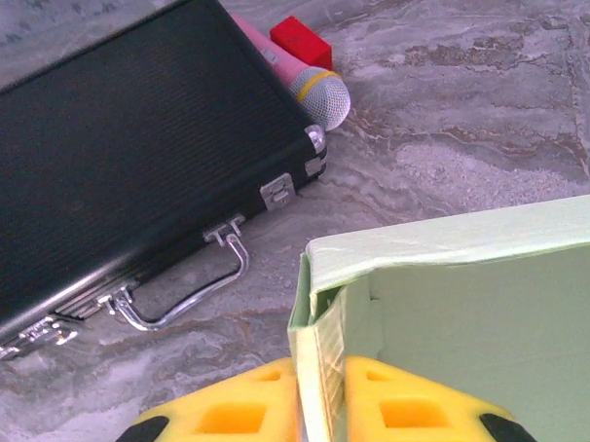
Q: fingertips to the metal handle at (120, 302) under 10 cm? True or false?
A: false
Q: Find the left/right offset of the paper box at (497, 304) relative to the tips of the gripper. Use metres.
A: 0.071 m right
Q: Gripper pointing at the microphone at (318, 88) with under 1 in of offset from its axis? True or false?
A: false
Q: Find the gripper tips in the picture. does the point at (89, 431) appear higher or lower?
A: lower
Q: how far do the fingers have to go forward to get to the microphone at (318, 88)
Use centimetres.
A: around 27.0 cm
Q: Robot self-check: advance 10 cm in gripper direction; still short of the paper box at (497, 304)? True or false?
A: false
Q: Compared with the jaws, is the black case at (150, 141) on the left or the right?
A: left
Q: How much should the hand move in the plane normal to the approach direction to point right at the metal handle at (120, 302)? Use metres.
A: 0.151 m left / 0.097 m down
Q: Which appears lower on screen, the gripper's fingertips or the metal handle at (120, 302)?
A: the gripper's fingertips
